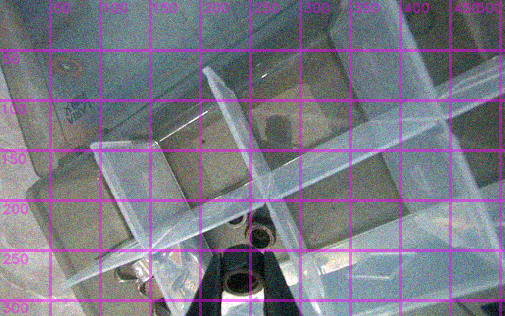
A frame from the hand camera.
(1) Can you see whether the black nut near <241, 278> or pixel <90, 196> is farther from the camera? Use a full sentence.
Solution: Of the black nut near <241, 278> and pixel <90, 196>, the more remote from the camera is pixel <90, 196>.
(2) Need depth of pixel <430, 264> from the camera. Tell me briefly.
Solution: Pixel <430, 264> has a depth from the camera of 94 mm.
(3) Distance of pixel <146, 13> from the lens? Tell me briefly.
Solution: Pixel <146, 13> lies at roughly 136 mm from the camera.
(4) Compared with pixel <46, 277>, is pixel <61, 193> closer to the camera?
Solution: Yes.
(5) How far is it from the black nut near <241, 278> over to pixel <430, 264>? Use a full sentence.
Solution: Going straight from the black nut near <241, 278> to pixel <430, 264> covers 91 mm.
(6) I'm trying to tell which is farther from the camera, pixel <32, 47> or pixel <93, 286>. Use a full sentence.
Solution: Of pixel <32, 47> and pixel <93, 286>, the more remote from the camera is pixel <32, 47>.
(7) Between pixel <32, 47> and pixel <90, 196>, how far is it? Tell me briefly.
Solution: The distance separating pixel <90, 196> and pixel <32, 47> is roughly 136 mm.
